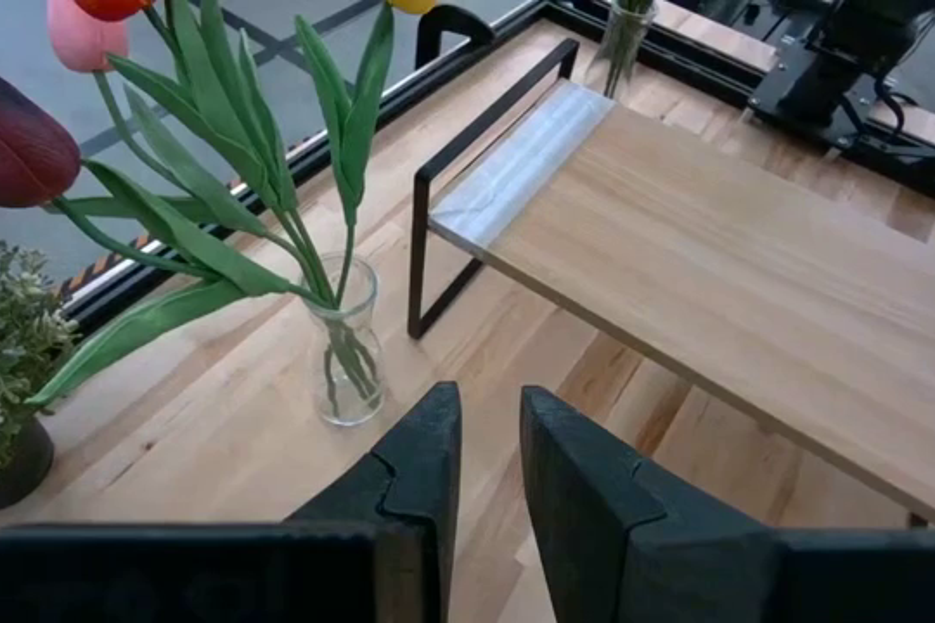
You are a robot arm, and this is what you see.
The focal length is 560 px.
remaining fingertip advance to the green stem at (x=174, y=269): 14 cm
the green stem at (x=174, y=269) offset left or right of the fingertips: 13 cm left
